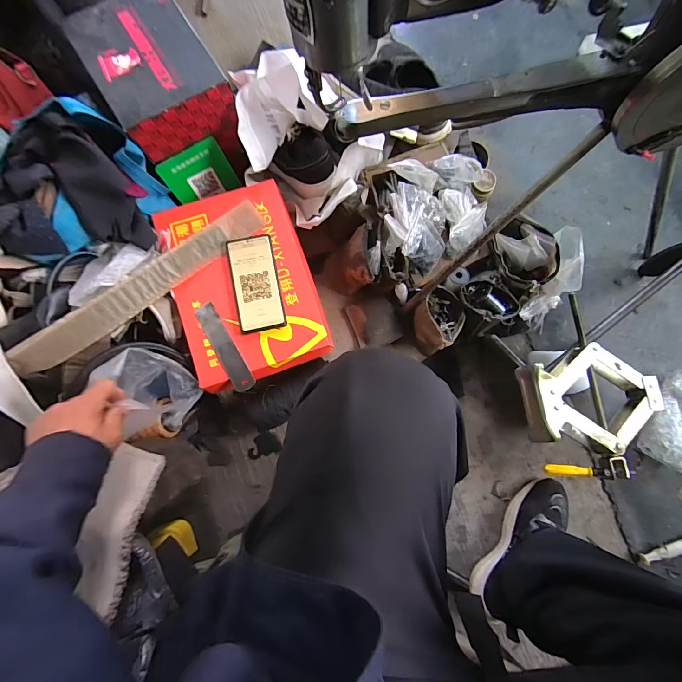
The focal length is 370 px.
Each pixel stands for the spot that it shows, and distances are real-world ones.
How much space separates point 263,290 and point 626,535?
753 millimetres

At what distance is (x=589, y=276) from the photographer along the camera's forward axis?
2.308 ft

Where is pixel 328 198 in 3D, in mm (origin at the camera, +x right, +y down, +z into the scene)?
(-17, -247, 649)

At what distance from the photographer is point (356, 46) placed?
24.0 centimetres

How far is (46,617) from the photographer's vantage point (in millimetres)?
292

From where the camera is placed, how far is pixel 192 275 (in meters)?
0.621

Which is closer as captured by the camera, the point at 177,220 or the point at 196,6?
the point at 177,220

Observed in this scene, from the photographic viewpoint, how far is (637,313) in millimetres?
645

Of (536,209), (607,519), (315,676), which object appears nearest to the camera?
(315,676)

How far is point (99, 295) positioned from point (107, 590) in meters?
0.372

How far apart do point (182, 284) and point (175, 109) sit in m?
0.249

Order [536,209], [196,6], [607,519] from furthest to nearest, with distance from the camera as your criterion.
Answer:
[196,6] > [536,209] > [607,519]

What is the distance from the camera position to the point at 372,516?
10.26 inches

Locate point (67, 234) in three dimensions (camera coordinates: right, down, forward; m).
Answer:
(-0.387, -0.153, 0.572)

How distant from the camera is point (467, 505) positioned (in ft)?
2.164

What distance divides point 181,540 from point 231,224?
0.472 meters

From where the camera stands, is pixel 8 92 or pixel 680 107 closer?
pixel 680 107

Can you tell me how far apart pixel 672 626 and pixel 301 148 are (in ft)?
2.552

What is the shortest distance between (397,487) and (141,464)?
0.391 metres

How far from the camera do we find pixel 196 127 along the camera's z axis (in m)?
0.595

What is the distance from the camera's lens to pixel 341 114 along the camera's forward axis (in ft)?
1.058

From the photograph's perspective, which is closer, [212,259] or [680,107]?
[680,107]

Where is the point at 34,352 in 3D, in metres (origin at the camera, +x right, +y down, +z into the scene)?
(-0.417, 0.015, 0.555)
